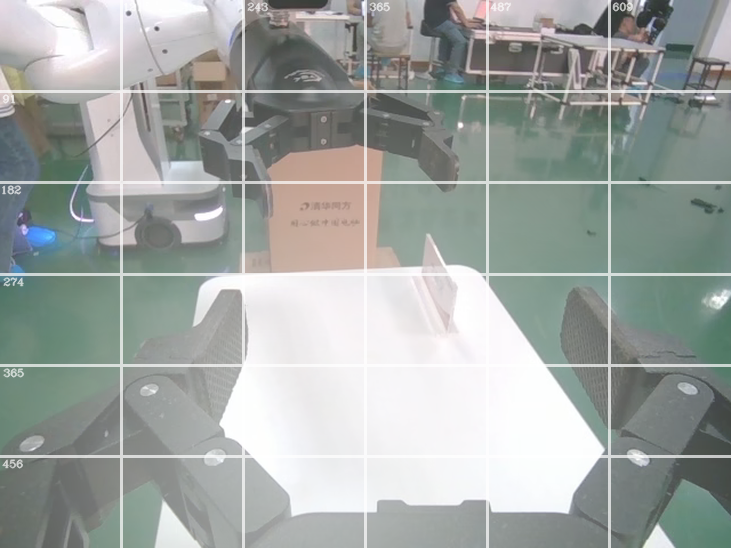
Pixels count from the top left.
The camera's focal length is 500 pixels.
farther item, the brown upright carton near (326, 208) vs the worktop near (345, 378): the brown upright carton
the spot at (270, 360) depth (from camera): 0.8 meters
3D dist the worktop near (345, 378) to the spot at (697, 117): 5.1 meters
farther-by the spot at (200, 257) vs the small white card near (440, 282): 1.6 meters
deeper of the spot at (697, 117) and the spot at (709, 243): the spot at (697, 117)
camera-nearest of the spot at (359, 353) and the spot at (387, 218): the spot at (359, 353)
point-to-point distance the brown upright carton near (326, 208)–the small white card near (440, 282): 0.9 meters
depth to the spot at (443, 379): 0.8 meters
